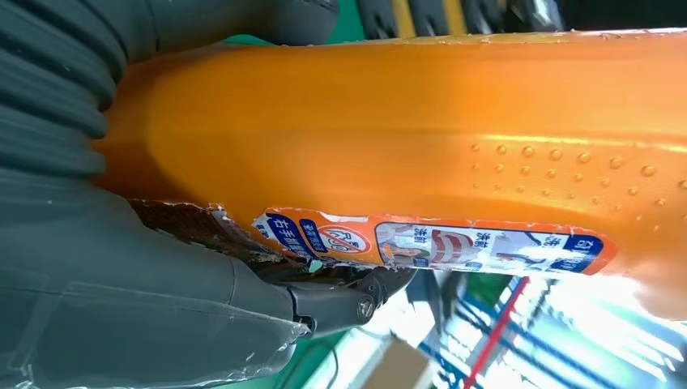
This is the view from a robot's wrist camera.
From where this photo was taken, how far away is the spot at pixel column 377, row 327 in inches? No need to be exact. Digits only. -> 31
